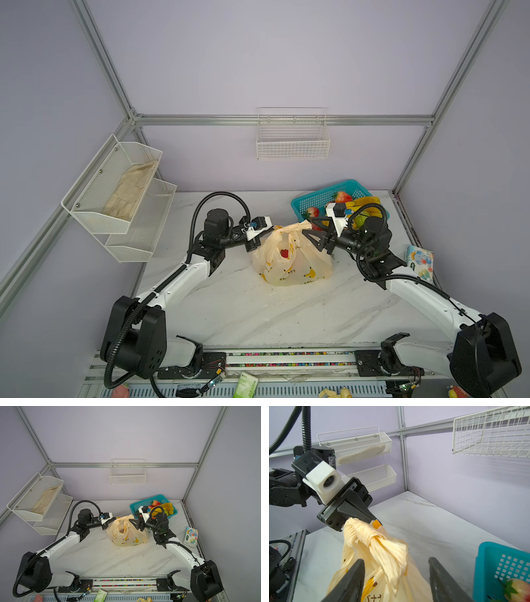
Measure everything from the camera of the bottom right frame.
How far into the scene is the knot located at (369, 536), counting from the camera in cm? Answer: 12.1
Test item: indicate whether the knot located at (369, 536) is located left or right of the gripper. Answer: left
